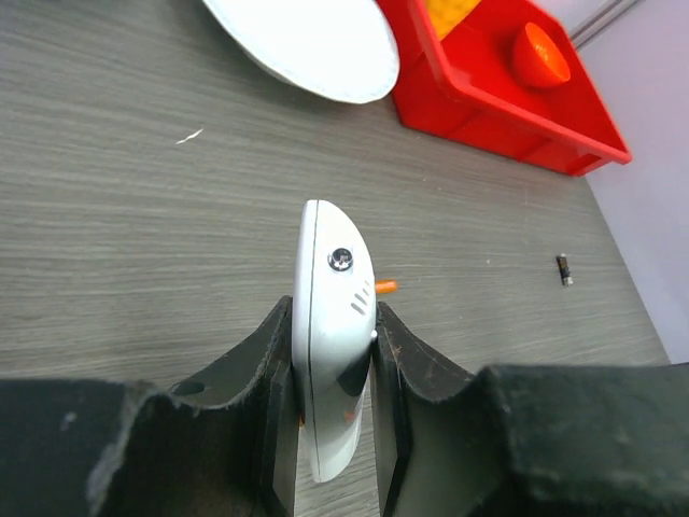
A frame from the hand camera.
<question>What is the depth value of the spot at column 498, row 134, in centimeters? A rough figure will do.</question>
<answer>48 cm</answer>
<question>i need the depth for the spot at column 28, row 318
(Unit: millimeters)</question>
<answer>195 mm</answer>
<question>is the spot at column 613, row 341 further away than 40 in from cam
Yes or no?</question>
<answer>No</answer>
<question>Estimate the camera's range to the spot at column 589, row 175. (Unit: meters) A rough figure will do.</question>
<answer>0.74 m</answer>
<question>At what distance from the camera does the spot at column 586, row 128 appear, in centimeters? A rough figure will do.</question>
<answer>67 cm</answer>
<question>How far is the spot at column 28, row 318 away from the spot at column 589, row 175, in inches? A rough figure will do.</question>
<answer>32 in</answer>
